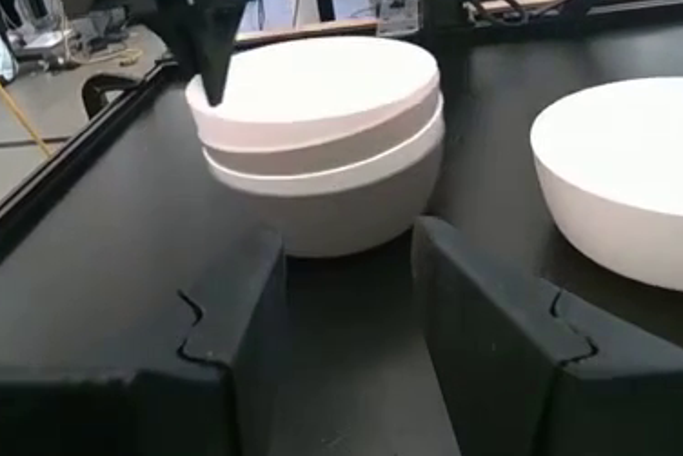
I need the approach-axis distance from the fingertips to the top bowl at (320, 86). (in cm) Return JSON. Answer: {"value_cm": 30.4}
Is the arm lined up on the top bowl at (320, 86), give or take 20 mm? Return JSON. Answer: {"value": false}
